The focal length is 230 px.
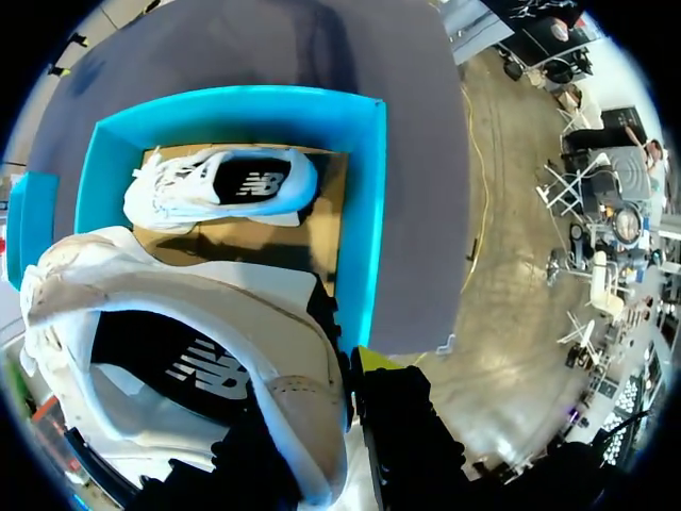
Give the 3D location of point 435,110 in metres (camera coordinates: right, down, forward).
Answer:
(0.184, -0.286, 0.329)

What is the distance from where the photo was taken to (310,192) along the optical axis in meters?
0.218

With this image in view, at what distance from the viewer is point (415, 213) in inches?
13.52

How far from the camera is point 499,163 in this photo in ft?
4.054

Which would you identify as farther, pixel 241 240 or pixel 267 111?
pixel 241 240

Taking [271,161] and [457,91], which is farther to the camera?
[457,91]

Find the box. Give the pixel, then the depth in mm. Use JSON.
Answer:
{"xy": [367, 192], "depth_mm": 207}

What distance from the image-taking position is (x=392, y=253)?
34.4 cm

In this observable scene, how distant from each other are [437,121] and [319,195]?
0.270m

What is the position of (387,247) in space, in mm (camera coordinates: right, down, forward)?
(75, -20, 341)

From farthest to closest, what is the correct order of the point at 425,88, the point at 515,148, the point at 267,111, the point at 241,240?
the point at 515,148 > the point at 425,88 > the point at 241,240 > the point at 267,111

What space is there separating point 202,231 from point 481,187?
154.8cm

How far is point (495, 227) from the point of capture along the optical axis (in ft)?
4.198

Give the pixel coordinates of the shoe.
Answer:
(181, 310)

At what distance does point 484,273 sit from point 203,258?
5.151 feet

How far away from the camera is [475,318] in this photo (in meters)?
1.342

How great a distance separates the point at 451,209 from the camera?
0.355m

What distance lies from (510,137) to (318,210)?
1.950 metres

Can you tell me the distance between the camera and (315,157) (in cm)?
30.0
